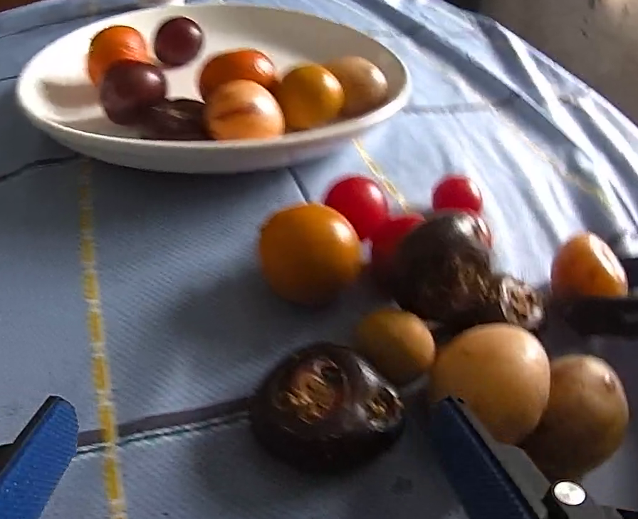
Depth to point (125, 490), please. Use inches. A rough figure will do.
4

What's the camera's distance to the dark fruit near (327, 406) in inches? A rough figure will do.
5

What's the depth to point (21, 475) in inches? A rough figure will do.
3

Point (433, 478) from the dark fruit near (327, 406), distance in inches? A rough figure will do.
2

What depth does the camera see point (263, 91) at in inches? A rough figure will do.
8

